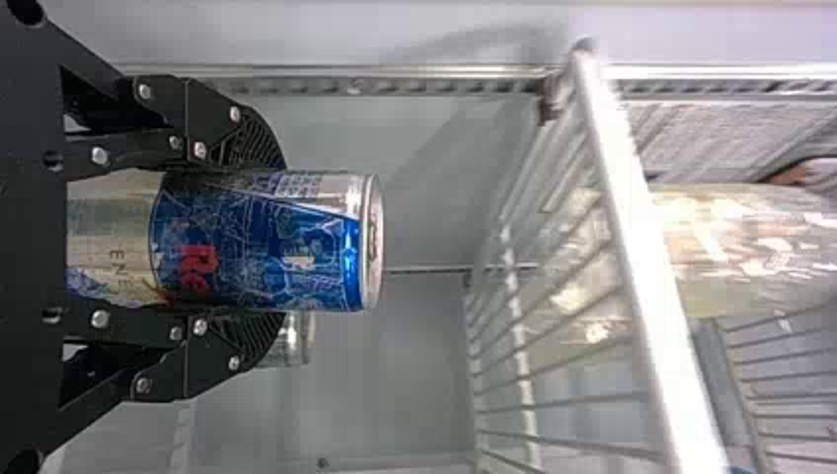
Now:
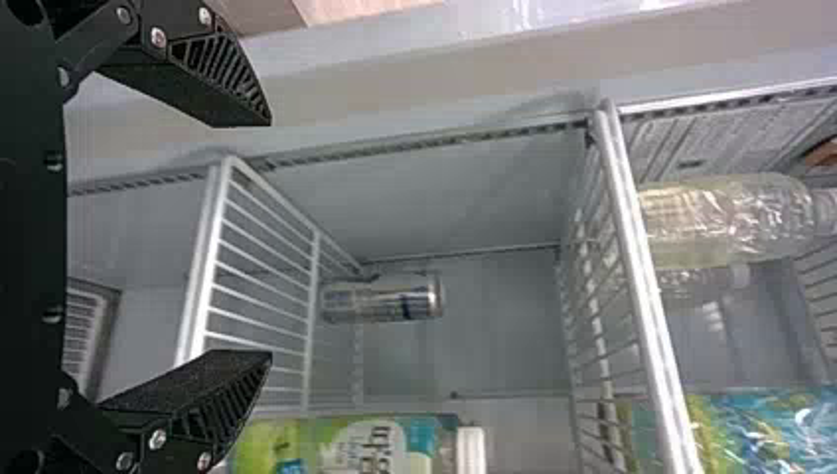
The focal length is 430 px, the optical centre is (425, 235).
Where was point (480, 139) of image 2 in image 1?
[382, 91]
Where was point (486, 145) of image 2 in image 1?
[390, 104]
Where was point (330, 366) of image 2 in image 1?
[129, 434]
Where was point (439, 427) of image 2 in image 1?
out of view
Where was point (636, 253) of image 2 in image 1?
[653, 295]
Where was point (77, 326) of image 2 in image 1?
out of view
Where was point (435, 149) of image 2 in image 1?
[305, 100]
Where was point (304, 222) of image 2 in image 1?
hidden
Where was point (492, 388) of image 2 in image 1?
[374, 453]
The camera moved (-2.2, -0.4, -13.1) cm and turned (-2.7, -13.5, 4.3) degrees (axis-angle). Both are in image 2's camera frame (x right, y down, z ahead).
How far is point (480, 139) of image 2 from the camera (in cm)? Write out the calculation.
Match in image 1: (382, 91)
Lens distortion: small
Corrected for the turn = (382, 91) rotated by (2.7, 13.5, -4.3) degrees = (472, 68)
Shift in y = 68 - 139 = -71 px
Pixels from centre = 68 - 235 = -167 px
Depth = (focal length · move down - pixels from centre · move ahead) / shift = (430 · (-0.4) - (-167) · (-13.1)) / (-71) = (-172 - 2187.7) / (-71) = -2359.7 / (-71) = 33.2 cm
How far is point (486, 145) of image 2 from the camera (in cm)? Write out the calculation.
Match in image 1: (390, 104)
Lens distortion: small
Corrected for the turn = (390, 104) rotated by (2.7, 13.5, -4.3) degrees = (481, 80)
Shift in y = 80 - 145 = -65 px
Pixels from centre = 80 - 235 = -155 px
Depth = (focal length · move down - pixels from centre · move ahead) / shift = (430 · (-0.4) - (-155) · (-13.1)) / (-65) = (-172 - 2030.5) / (-65) = -2202.5 / (-65) = 33.9 cm
